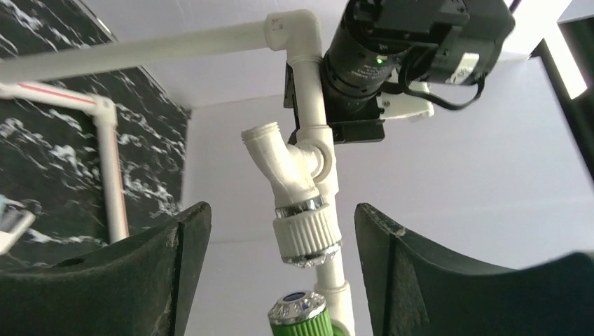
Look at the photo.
Q: Is the point at <496, 179> more in the foreground than the point at <403, 294>? Write 1 for yes and 0 for no.
A: 0
Q: Is the point at <344, 320> more in the foreground than the point at <457, 264>? Write 1 for yes and 0 for no.
A: 0
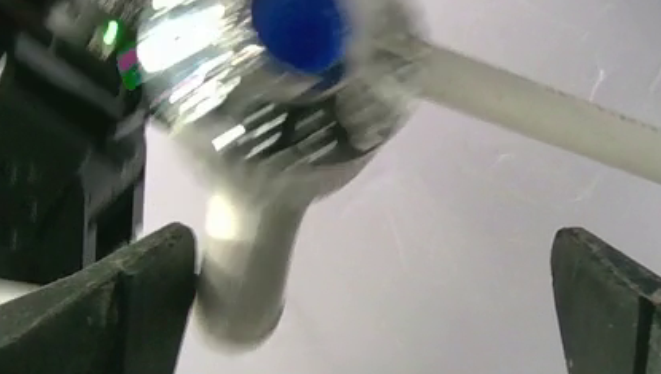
Q: Is the point at <121, 327> more in the foreground than the point at <258, 271>? Write 1 for yes and 0 for no.
A: 1
Q: Is the point at <82, 86> more in the foreground than the point at <277, 241>? Write 1 for yes and 0 for no.
A: 0
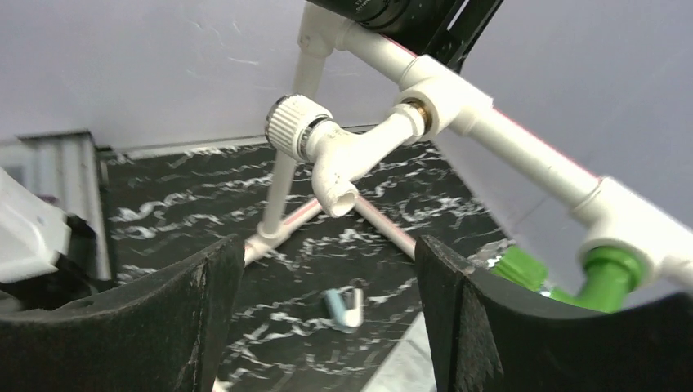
Q: Is the point at <79, 117> more in the foreground than the point at <360, 33>? Write 1 for yes and 0 for no.
A: 0
Q: Is the point at <511, 180> more in the foreground than the point at <449, 323>? Write 1 for yes and 0 for no.
A: 0
